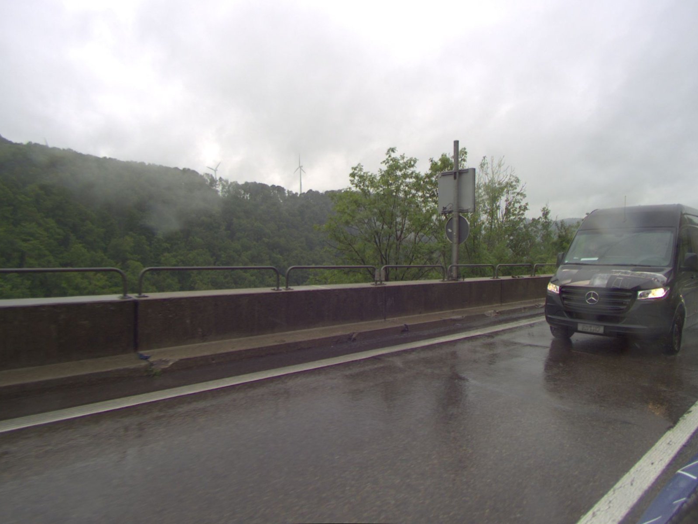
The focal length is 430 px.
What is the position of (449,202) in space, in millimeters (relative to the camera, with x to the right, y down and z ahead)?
(2724, -1553, 11787)

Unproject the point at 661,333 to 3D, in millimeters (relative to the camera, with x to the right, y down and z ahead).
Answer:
(4869, 1068, 6834)

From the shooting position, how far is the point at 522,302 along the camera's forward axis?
12.8 metres

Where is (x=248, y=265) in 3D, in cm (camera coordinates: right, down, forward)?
(-168, 5, 716)

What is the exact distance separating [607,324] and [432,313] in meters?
3.81

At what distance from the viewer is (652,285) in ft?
22.7

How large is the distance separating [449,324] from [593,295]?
3.06 m

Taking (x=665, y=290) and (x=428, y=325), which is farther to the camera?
(x=428, y=325)

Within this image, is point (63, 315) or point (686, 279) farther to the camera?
point (686, 279)

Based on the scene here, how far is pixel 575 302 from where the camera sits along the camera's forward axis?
24.7 feet

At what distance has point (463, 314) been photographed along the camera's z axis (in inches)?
401

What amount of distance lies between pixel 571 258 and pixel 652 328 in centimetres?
211

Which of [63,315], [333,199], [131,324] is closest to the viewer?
[63,315]

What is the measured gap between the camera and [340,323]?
8.36 metres

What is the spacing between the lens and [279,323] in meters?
7.42

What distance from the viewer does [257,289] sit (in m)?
7.29

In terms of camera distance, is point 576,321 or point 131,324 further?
point 576,321

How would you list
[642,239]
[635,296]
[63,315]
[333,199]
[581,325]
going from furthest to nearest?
[333,199] > [642,239] > [581,325] > [635,296] > [63,315]

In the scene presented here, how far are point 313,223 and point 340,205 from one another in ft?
9.54

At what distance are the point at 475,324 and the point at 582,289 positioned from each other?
8.67ft

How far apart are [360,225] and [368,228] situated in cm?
175

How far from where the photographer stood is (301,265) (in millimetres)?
7928

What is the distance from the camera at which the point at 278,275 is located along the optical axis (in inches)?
298
